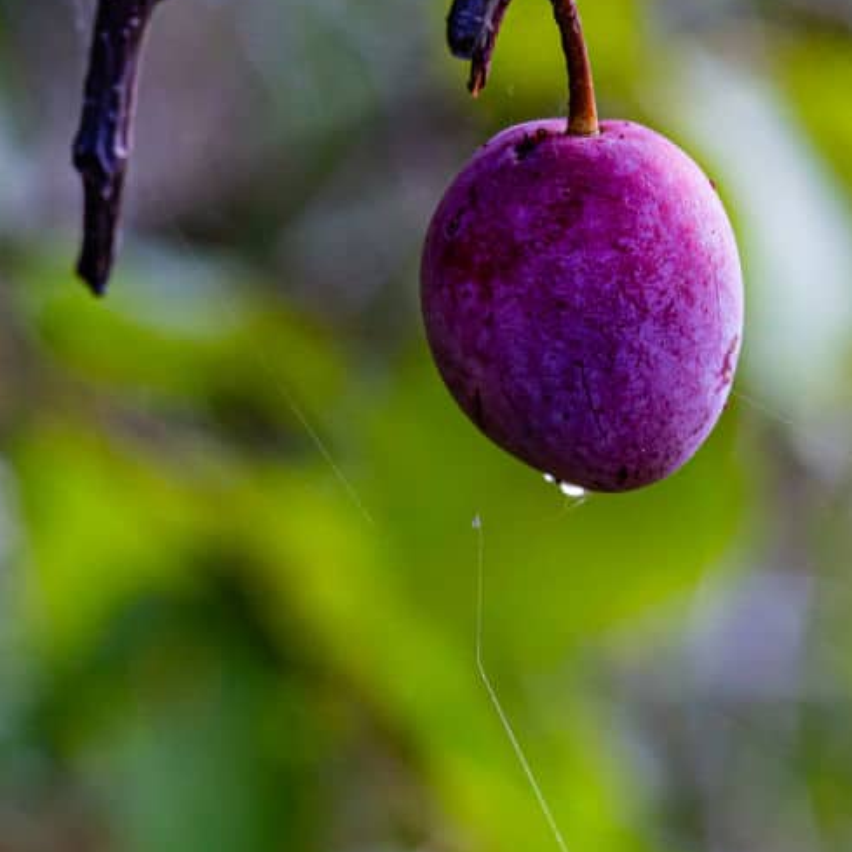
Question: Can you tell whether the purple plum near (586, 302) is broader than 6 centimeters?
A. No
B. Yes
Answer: A

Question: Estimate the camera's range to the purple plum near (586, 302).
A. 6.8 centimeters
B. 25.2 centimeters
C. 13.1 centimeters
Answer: B

